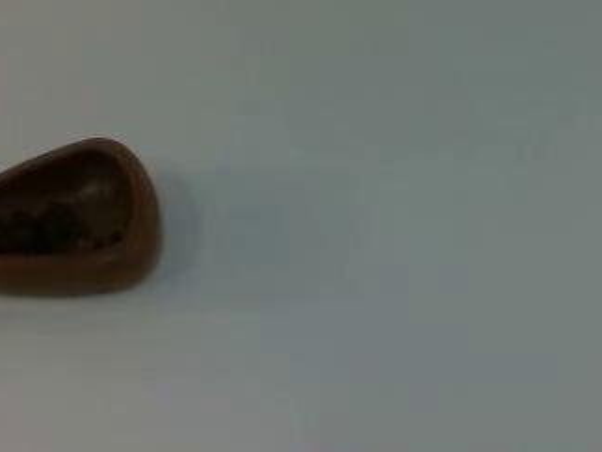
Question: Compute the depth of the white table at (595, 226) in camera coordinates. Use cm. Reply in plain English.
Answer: Looking through the camera, the white table at (595, 226) is about 49.3 cm away.

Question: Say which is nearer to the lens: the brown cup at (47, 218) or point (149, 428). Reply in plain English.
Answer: Checking the brown cup at (47, 218) against point (149, 428), the one with less depth is point (149, 428).

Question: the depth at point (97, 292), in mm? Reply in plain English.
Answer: In this image, the depth of point (97, 292) is roughly 492 mm.

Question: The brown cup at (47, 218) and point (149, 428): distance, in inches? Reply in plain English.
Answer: From the brown cup at (47, 218) to point (149, 428) it is 4.8 in.

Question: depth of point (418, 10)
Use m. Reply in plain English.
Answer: In this image, the depth of point (418, 10) is roughly 0.598 m.

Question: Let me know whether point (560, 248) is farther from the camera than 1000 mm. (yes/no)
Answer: No.

